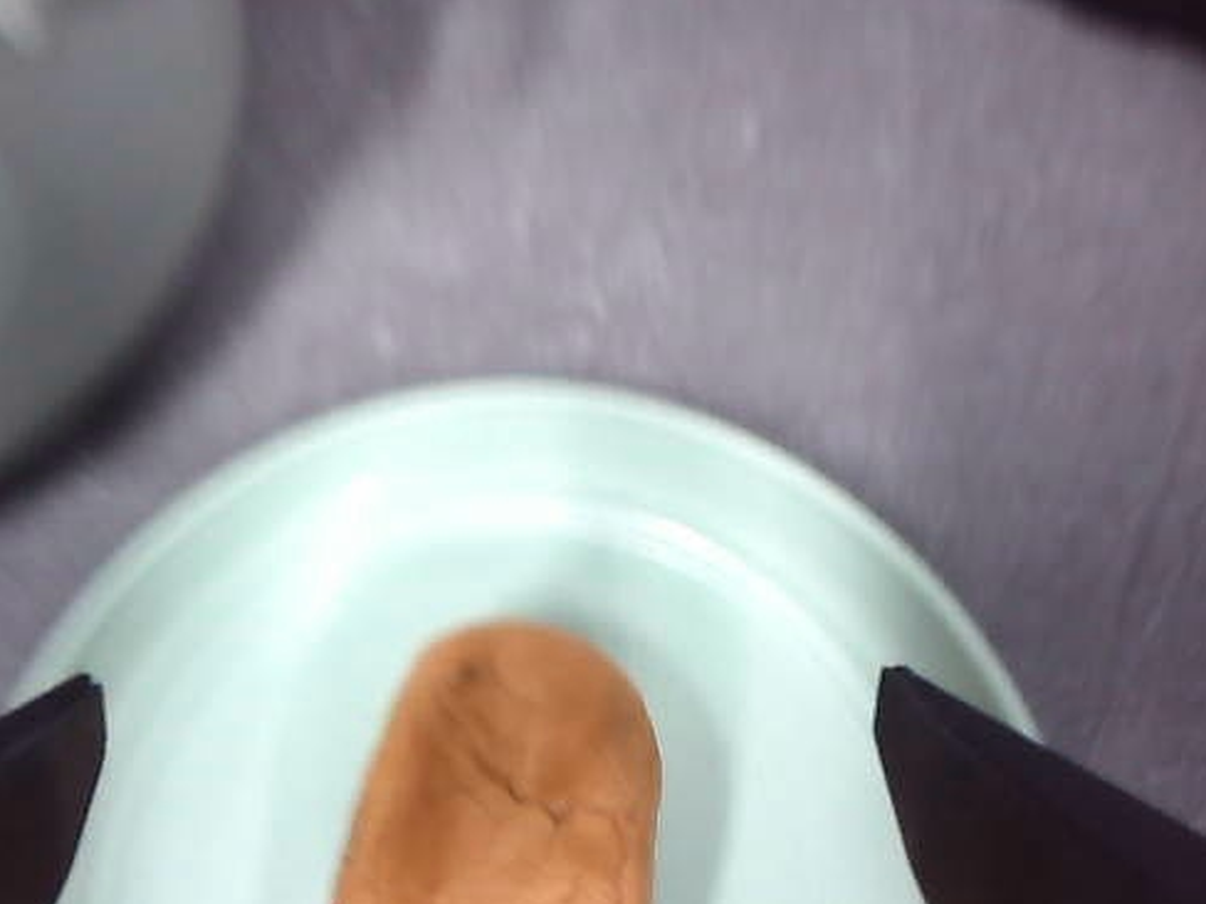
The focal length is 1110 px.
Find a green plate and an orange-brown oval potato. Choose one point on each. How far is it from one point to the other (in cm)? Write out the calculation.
Green plate: at (253, 636), depth ≈ 24.3 cm
Orange-brown oval potato: at (495, 883), depth ≈ 16.7 cm
Gap across the image ≈ 5.7 cm
Depth gap = 24.3 - 16.7 = 7.6 cm
Straight-line distance = sqrt(gap across the image^2 + depth gap^2) = sqrt(5.7^2 + 7.6^2) = 9.5 cm
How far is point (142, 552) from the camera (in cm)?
23.4
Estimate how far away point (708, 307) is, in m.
0.271
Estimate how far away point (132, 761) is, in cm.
11.5
